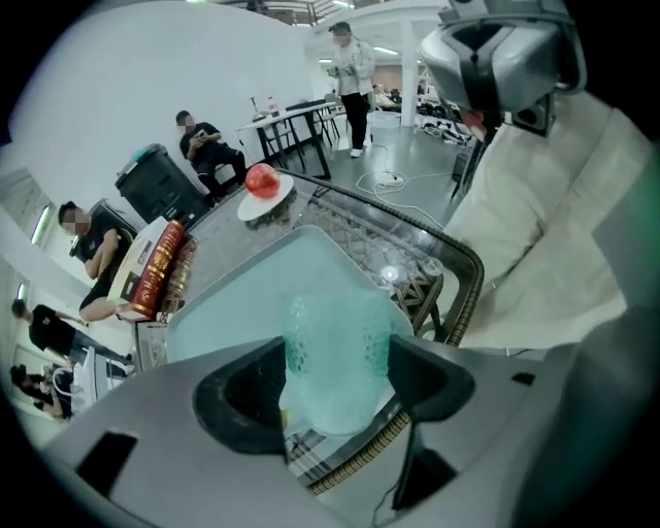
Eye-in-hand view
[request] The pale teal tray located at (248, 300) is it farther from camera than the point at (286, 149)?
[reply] No
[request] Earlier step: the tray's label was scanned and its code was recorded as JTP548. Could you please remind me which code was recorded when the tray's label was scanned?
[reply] The code was JTP548.
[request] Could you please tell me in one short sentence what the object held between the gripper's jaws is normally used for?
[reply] It looks like a cup, which is normally used for holding drinks.
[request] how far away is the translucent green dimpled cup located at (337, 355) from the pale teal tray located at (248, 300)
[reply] That's roughly 19.7 cm.
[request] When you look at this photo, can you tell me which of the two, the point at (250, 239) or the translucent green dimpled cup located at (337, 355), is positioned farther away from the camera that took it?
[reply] The farther one is the point at (250, 239).
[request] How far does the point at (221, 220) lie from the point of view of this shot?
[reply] 36.5 cm from the camera.
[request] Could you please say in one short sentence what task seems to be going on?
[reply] The gripper seems to be picking up or placing an item at the glass-topped table.
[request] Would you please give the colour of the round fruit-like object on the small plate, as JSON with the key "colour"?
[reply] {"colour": "red"}
